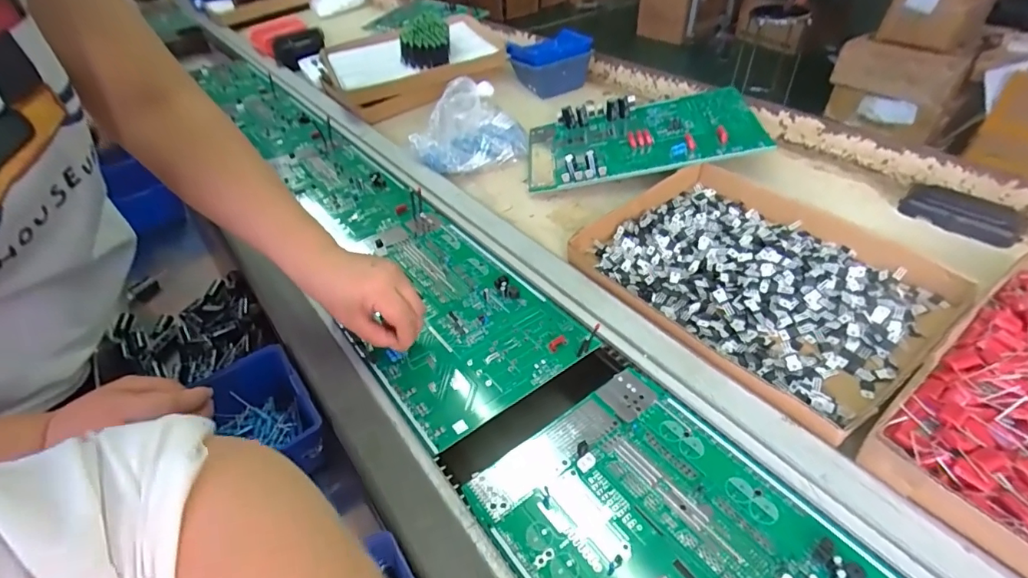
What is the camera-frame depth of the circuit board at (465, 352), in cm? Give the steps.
Edge pixels: (387, 230), (513, 405)
Physical size across the line of sight ≈ 22.8 cm
Size in the image = √((513 − 387)² + (405 − 230)²) = 216 px
Focal length ≈ 490 px
Depth = focal length × physical size ÷ size in the image = 490 × 22.8 ÷ 216 = 51.7 cm
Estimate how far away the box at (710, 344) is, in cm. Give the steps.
Edge pixels: (645, 191), (912, 373)
Physical size across the line of sight ≈ 32.8 cm
Size in the image = √((912 − 645)² + (373 − 191)²) = 323 px
Depth = focal length × physical size ÷ size in the image = 490 × 32.8 ÷ 323 = 49.8 cm
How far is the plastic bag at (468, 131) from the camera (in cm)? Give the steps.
Edge pixels: (409, 136), (527, 135)
Physical size across the line of sight ≈ 17.5 cm
Size in the image = √((527 − 409)² + (136 − 135)²) = 118 px
Depth = focal length × physical size ÷ size in the image = 490 × 17.5 ÷ 118 = 72.7 cm
